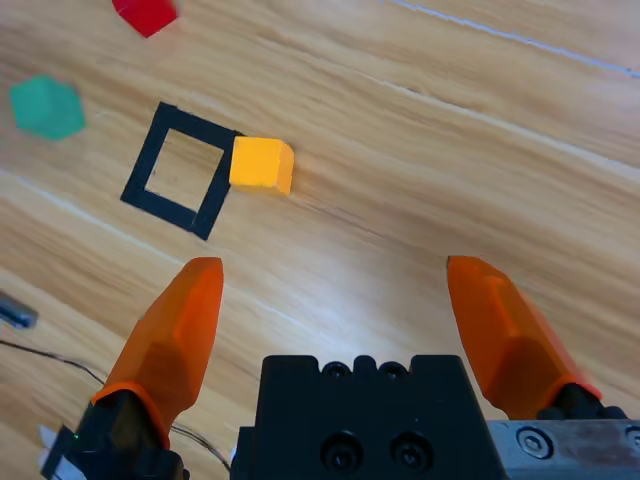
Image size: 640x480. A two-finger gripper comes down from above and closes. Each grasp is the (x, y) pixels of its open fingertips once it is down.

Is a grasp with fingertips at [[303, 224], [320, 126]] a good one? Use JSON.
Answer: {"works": false, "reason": "misses"}

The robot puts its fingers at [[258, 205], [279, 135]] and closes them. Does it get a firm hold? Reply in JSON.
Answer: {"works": true}

